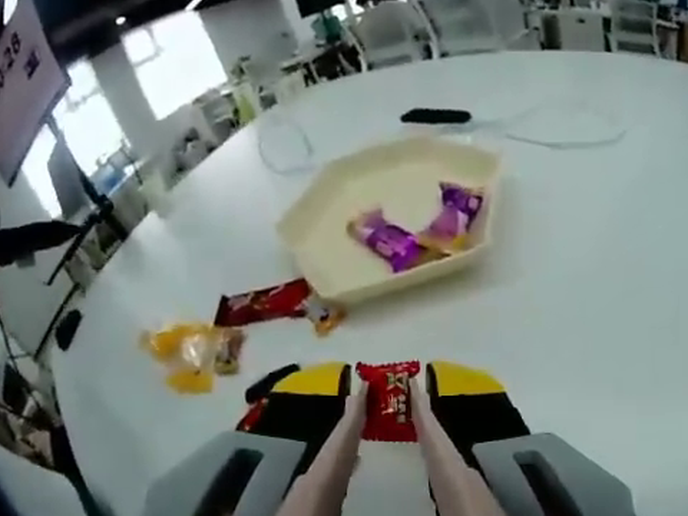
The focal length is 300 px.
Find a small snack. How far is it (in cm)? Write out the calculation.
Pixel: (389, 240)
Endpoints: (381, 256), (401, 228)
Apparent span = √((401 − 381)² + (256 − 228)²) = 34 px
True span ≈ 2.7 cm
Distance = focal length × true span / apparent span = 300 × 2.7 / 34 = 23.8 cm
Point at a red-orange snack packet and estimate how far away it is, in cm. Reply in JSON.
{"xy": [389, 420], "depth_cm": 9.6}
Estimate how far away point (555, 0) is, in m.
1.884
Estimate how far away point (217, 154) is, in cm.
74.5
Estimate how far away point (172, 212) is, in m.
0.523
